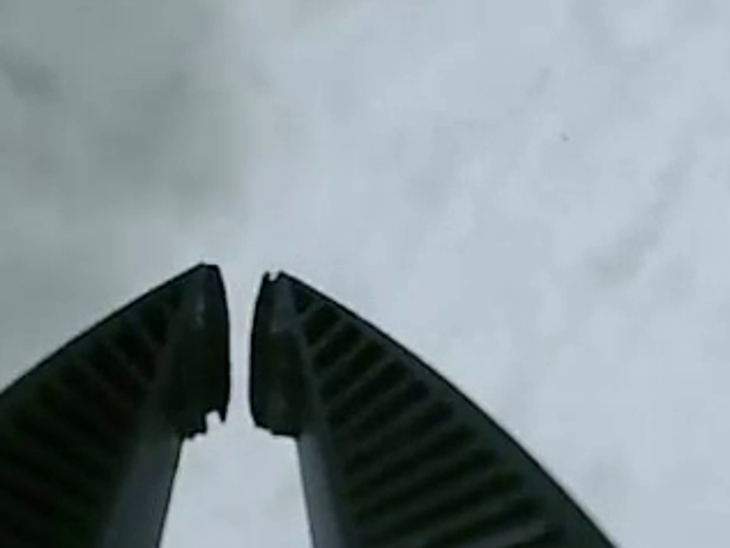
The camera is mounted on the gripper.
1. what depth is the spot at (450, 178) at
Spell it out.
seven inches
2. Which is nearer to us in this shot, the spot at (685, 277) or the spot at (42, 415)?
the spot at (42, 415)
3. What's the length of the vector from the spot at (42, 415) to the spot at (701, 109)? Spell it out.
five inches
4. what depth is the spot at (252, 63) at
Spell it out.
six inches
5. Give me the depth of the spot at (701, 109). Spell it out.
seven inches
